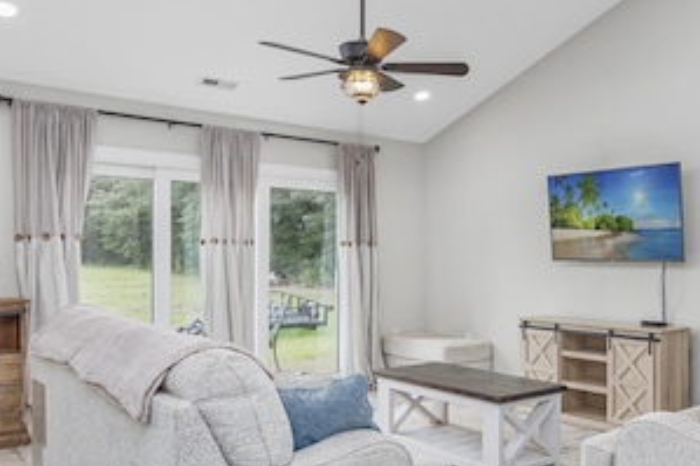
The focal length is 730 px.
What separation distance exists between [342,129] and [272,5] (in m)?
2.16

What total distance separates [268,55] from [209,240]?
1.61 metres

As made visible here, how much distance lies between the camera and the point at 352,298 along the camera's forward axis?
6917 mm

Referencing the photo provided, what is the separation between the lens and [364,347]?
6910 mm

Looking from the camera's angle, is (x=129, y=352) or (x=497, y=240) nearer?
(x=129, y=352)

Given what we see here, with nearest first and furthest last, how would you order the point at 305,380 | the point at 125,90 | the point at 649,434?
1. the point at 649,434
2. the point at 305,380
3. the point at 125,90

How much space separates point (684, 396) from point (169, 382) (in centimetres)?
383

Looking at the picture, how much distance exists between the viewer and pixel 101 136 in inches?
235

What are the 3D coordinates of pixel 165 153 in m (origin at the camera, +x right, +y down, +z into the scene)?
(-1.41, -0.61, 6.21)

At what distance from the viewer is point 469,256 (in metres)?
6.88

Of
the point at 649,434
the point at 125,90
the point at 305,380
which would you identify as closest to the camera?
the point at 649,434

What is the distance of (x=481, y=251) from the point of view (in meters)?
6.73

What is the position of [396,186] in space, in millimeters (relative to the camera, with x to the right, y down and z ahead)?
(507, -459, 7388)

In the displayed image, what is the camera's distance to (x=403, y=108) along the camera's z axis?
263 inches

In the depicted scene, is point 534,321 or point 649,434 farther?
point 534,321

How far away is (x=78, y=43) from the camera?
5.22 meters

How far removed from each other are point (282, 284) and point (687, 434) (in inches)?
182

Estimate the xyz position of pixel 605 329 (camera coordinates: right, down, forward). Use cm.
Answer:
(184, 69, 498)

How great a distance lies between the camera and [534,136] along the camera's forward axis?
6184 millimetres

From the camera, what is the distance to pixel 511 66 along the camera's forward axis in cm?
616

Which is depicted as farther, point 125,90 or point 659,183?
point 125,90

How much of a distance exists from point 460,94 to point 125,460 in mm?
4725

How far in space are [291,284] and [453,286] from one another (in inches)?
60.9
